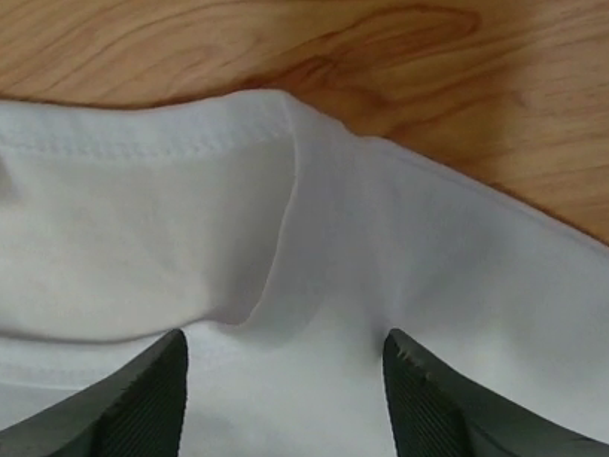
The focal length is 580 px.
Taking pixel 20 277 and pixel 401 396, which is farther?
pixel 20 277

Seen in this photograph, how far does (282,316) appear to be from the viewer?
156mm

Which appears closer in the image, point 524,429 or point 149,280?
point 524,429

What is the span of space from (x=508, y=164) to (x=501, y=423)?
62 millimetres

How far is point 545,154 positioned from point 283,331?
0.079m

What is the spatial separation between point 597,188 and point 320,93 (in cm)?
6.4

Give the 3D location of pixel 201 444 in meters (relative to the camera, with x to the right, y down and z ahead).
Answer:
(-0.034, 0.072, 0.187)

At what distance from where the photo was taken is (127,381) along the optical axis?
0.347 feet

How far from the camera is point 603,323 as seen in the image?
0.462 feet

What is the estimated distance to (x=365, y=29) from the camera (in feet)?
0.392

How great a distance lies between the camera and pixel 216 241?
149 mm

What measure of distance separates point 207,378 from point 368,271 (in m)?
0.063

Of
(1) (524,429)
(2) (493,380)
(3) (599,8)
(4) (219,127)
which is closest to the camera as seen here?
(1) (524,429)

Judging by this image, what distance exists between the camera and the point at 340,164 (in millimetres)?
133

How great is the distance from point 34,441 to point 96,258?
8.6 centimetres

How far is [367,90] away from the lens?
0.125 metres

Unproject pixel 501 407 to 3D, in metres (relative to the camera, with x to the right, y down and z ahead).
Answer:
(0.032, 0.029, 0.093)

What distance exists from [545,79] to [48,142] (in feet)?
0.378

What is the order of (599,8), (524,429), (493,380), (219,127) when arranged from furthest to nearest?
(493,380) → (219,127) → (599,8) → (524,429)

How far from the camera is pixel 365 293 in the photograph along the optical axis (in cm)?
14.8

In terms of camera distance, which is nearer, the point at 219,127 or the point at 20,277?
the point at 219,127

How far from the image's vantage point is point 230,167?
0.454ft

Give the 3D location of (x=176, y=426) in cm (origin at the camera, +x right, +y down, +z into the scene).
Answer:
(-3.0, 4.6, 13.1)
